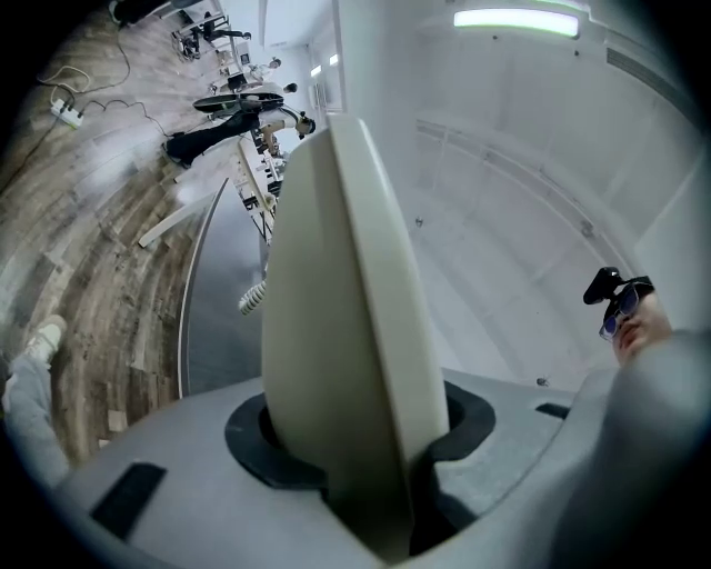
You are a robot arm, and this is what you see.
Q: Which of the spot at pixel [200, 322] and the spot at pixel [227, 181] is at the greater distance from the camera?
A. the spot at pixel [227, 181]
B. the spot at pixel [200, 322]
A: A.
Q: Which lies at a shorter distance from the camera: the spot at pixel [448, 147] or the spot at pixel [261, 243]?
A. the spot at pixel [261, 243]
B. the spot at pixel [448, 147]
A: A.
Q: Taking 4 m as the threshold, is the spot at pixel [429, 191] beyond it from the camera?
A. Yes
B. No
A: B.
Q: For this image, determine the depth of the spot at pixel [498, 273].
A. 2.34 m
B. 5.06 m
A: A.
Q: Tell me the distance from the viewpoint to the spot at pixel [471, 166].
A. 1.92 m
B. 1.02 m
C. 3.58 m
A: A.
Q: what is distance between the spot at pixel [261, 243] and the spot at pixel [448, 147]
A. 8.96 m
B. 4.39 m
C. 3.07 m
D. 6.27 m
A: C.
